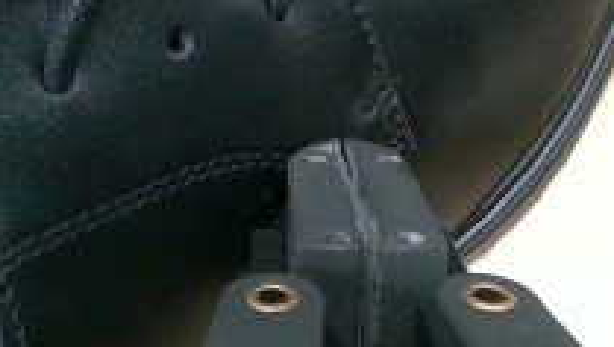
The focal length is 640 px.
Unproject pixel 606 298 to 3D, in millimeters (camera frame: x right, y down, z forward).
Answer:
(66, 28, 144)

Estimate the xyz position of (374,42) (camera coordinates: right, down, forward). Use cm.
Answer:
(1.0, -2.0, 9.9)

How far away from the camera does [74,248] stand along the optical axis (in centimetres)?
7.9

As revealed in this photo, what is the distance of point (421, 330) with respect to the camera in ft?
0.26

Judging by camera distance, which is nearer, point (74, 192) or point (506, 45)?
point (74, 192)

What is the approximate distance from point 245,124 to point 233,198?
0.01 m

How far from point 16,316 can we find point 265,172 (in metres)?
0.04

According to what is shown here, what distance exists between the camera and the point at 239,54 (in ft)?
0.29

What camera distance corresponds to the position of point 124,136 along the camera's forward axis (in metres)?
0.08

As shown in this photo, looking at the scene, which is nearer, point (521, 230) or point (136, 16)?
point (136, 16)

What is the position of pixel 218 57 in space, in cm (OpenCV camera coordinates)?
(-1.2, -1.6, 8.7)

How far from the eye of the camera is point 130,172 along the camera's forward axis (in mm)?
82

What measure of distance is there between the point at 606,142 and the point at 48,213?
5.13 inches

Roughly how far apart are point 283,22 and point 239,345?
0.05 metres

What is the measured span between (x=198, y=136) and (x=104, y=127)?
0.51 inches

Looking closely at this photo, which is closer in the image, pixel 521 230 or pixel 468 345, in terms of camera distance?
pixel 468 345

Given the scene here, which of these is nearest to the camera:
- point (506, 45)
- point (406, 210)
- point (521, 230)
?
point (406, 210)

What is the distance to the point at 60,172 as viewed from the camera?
0.251ft

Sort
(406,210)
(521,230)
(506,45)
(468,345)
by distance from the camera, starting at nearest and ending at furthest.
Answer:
(468,345) < (406,210) < (506,45) < (521,230)

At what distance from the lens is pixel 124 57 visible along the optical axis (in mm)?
80

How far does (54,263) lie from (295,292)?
30 millimetres

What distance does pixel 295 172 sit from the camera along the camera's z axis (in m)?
0.09

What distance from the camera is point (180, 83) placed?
0.277ft
